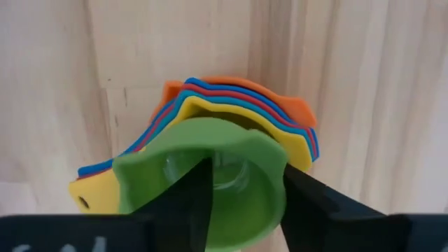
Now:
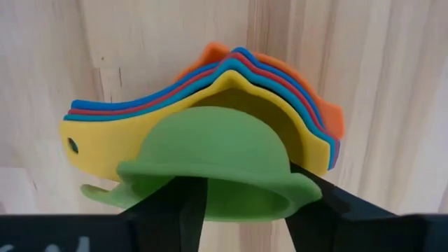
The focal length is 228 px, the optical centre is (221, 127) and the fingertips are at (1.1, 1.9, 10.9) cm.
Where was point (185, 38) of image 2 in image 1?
[188, 61]
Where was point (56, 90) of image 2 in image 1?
[62, 110]
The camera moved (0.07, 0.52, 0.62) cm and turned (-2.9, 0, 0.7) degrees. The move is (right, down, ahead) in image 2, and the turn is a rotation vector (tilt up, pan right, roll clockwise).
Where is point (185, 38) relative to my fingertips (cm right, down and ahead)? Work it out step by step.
In image 1: (188, 61)
Lens distortion: small
Corrected for the turn = (188, 61) rotated by (2.9, 0, -0.7) degrees = (187, 49)
Disparity in y = 49 - 38 = 11 px
Pixels from centre = 49 - 127 = -78 px
Depth = (focal length * move down - pixels from centre * move ahead) / disparity = (228 * 0.52 - (-78) * 0.62) / 11 = (118.56 - (-48.36)) / 11 = 166.92 / 11 = 15.2 cm
Right of the camera = (x - centre x) * depth / focal length = (185 - 221) * 15.2 / 228 = -2.4 cm
Down from the camera = (y - centre y) * depth / focal length = (38 - 127) * 15.2 / 228 = -5.9 cm
Offset = (right, down, depth) - fingertips = (-2.4, -5.9, 15.2) - (1.1, 1.9, 10.9) = (-3.5, -7.8, 4.3) cm
Between the fingers? no
